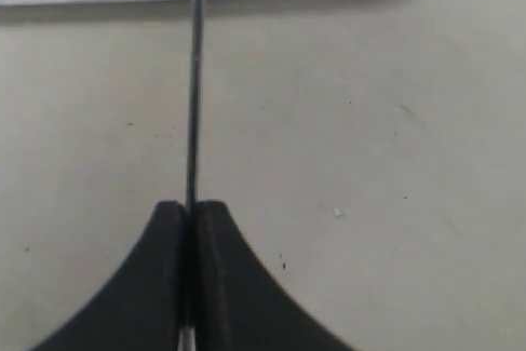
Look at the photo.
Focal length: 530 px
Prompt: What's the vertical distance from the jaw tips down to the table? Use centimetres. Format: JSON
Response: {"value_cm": 11.9}

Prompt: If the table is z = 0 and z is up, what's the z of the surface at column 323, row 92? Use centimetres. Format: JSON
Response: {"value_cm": 0.0}

